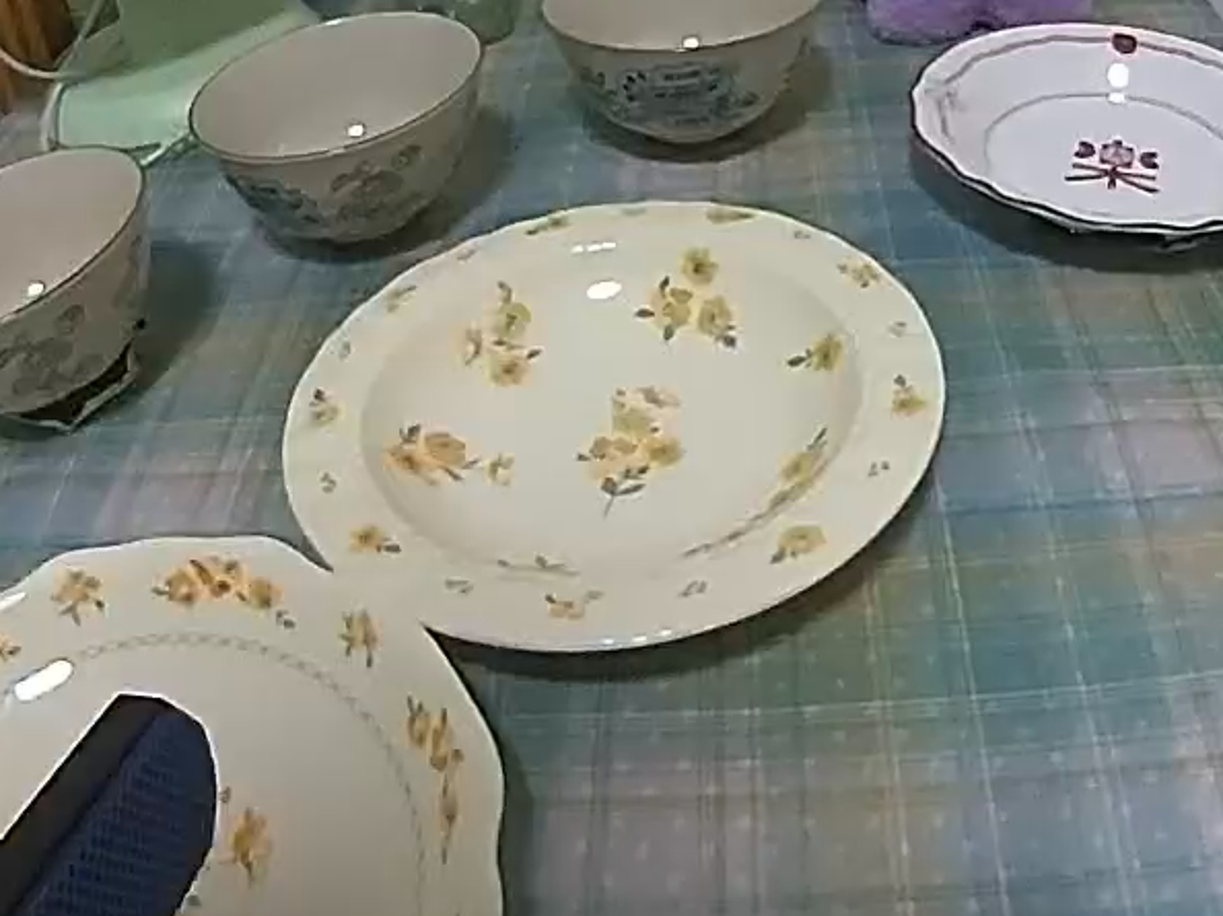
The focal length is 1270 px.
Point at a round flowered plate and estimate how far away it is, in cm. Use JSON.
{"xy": [624, 418], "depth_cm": 41.7}
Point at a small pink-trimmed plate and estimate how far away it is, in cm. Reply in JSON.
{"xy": [1129, 132], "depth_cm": 53.9}
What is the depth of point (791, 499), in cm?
35.4
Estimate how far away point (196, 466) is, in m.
0.417
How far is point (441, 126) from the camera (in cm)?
46.9
